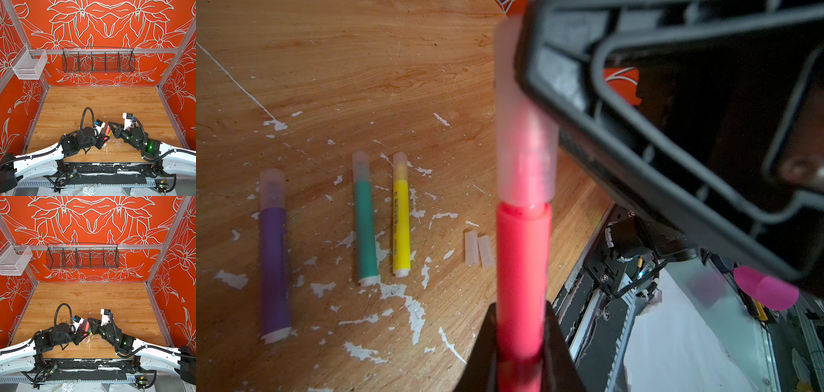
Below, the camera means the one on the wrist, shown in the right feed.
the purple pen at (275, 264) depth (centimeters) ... 17.6
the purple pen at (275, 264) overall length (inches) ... 5.3
